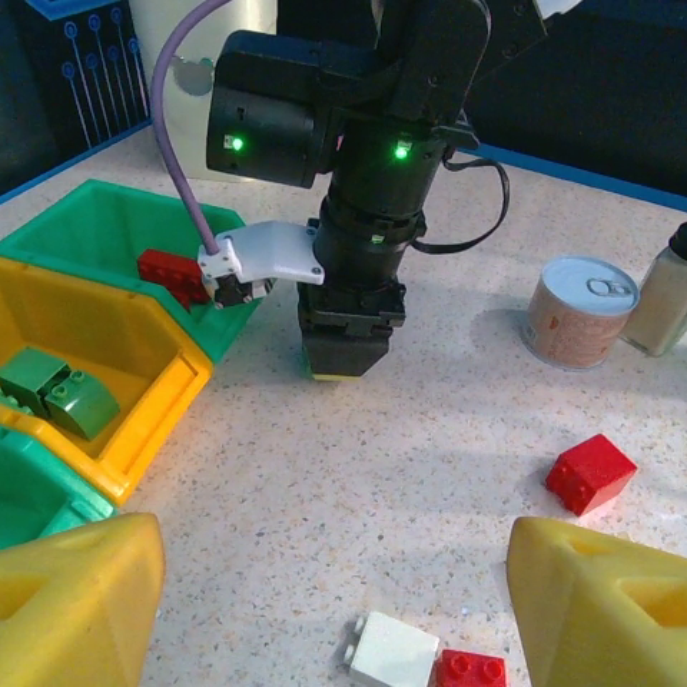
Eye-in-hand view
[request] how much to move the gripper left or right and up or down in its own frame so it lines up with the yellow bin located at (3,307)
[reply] 25.1 cm left / 9.3 cm down
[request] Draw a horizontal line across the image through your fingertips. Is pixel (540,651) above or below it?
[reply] below
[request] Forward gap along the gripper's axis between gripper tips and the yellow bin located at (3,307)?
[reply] 31.2 cm
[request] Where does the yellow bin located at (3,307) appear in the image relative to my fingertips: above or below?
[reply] above
